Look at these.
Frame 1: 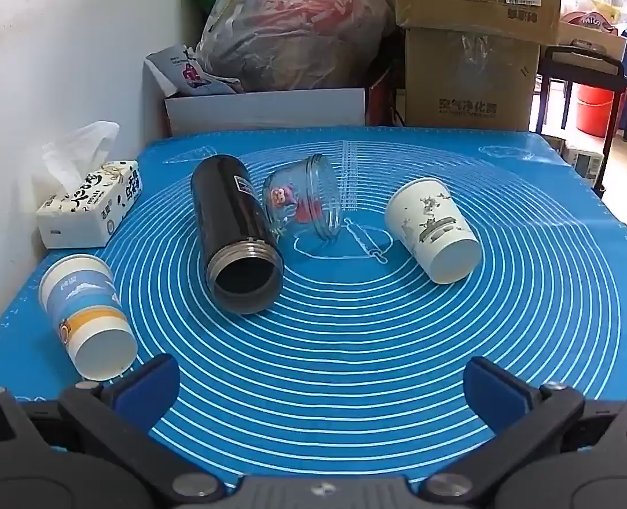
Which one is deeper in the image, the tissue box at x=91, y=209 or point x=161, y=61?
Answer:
Point x=161, y=61.
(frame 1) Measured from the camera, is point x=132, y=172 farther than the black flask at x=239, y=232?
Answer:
Yes.
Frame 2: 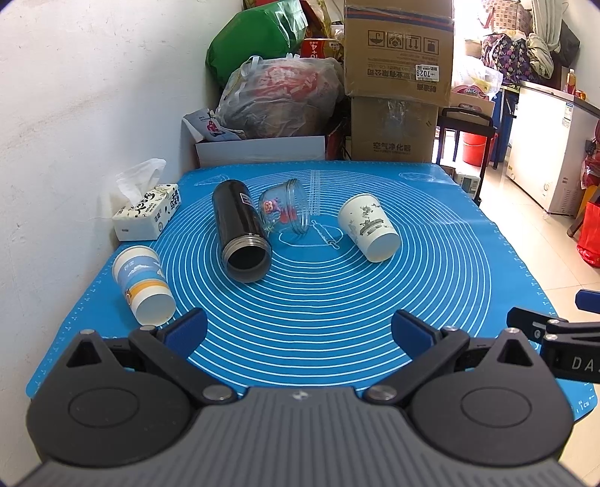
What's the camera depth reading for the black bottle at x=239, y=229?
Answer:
Around 33.4 cm.
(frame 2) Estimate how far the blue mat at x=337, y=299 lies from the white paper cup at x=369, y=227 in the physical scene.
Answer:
Around 10.0 cm.
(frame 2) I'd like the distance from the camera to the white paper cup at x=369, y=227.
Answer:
Around 34.4 cm.
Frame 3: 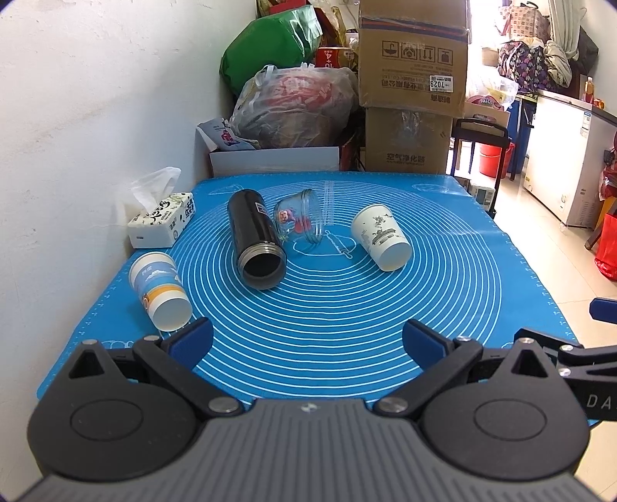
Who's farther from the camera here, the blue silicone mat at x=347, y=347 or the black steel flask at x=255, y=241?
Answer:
The black steel flask.
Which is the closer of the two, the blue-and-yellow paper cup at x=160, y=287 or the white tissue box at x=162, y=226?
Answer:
The blue-and-yellow paper cup.
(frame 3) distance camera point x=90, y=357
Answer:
Around 7.1 cm.
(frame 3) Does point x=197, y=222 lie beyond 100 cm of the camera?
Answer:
No.
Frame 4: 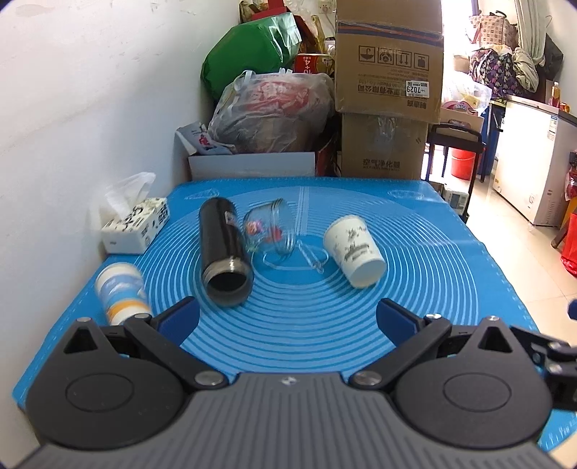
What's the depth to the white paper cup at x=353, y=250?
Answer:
Around 32.1 cm.
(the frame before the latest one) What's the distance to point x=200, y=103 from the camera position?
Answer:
Around 68.1 cm.
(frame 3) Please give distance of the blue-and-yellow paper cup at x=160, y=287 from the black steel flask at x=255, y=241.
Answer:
Around 12.7 cm.
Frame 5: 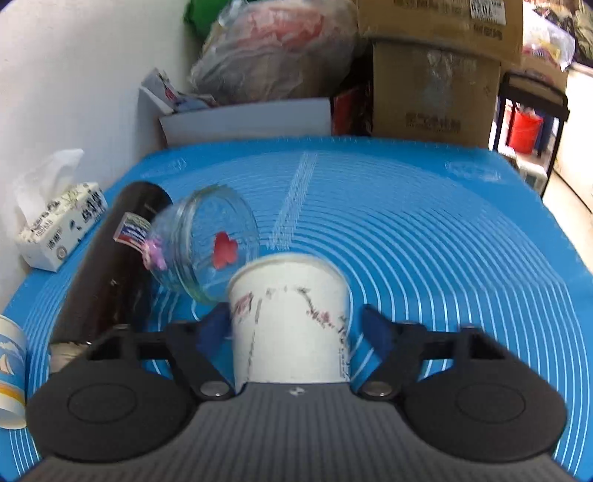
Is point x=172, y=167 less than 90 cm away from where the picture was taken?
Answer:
Yes.
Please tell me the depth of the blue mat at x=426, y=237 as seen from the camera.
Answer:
Around 23.0 cm.
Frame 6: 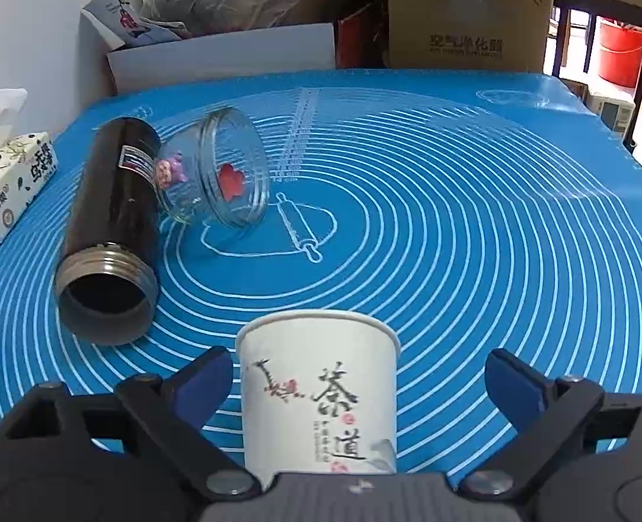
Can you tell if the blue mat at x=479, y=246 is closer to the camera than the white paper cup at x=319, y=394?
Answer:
No.
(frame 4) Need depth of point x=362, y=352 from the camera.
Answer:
Around 25.3 cm.
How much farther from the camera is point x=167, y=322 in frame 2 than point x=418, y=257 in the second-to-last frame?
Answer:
7.9 cm.
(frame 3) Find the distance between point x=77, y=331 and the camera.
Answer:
Around 29.5 cm.
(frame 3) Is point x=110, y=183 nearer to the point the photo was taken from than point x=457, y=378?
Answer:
No.
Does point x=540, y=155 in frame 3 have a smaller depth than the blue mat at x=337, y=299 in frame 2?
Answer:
No.
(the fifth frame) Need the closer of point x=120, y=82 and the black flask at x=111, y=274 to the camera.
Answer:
The black flask at x=111, y=274.
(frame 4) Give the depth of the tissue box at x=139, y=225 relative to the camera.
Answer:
Around 40.0 cm.
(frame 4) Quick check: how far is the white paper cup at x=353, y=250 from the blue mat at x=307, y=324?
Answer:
Around 10.5 cm.
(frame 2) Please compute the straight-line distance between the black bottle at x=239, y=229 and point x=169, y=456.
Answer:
Around 30.7 cm.
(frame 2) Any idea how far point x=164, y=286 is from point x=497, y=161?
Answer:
Around 252.7 cm.
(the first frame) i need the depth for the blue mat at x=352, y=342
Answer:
Around 31.4 cm.
